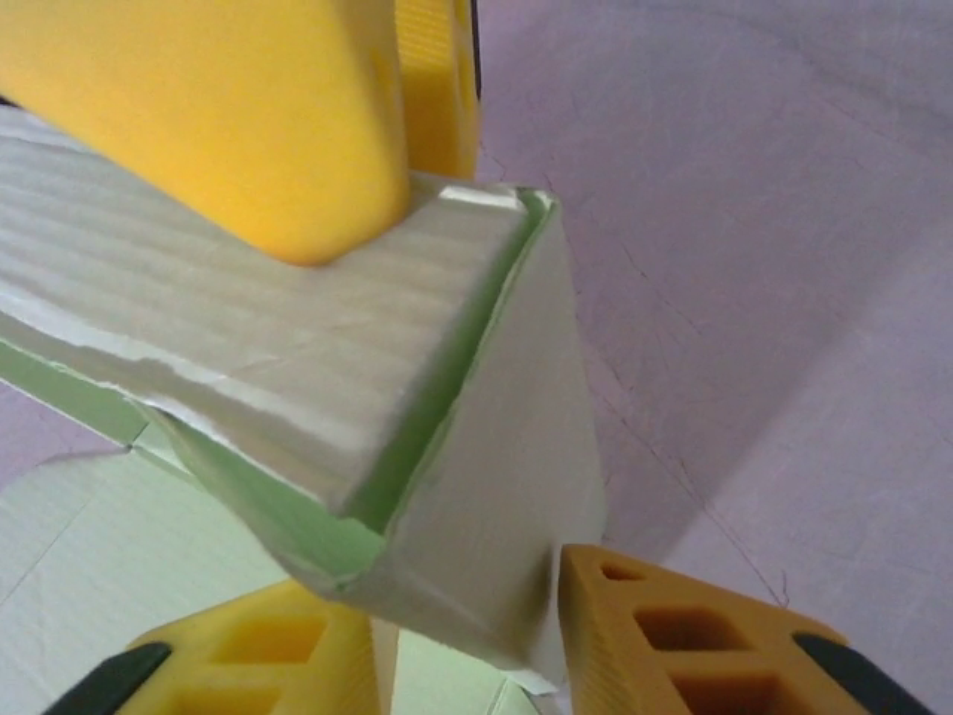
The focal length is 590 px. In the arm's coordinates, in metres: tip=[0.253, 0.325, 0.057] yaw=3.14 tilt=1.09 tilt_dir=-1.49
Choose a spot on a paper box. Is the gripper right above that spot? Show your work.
Paper box: at (381, 405)
Where the gripper would land: (479, 580)
Offset right in the image ≈ 0.001 m
Offset up in the image ≈ 0.000 m
Image right, in the arm's axes = (cos(yaw), sin(yaw)) = (cos(3.14), sin(3.14)) = (-1.000, 0.002)
Image up, in the arm's axes = (-sin(yaw), cos(yaw)) = (-0.002, -1.000)
Move = offset right × image right + offset up × image up = 0.001 × (-1.000, 0.002) + 0.000 × (-0.002, -1.000) = (-0.001, 0.000) m
New position = tip + move = (0.253, 0.325) + (-0.001, 0.000) = (0.252, 0.325) m
Length of the move = √((-0.001)² + 0.000²) = 0.001 m
Lined up (within 0.02 m)? 0.001 < 0.02, so yes
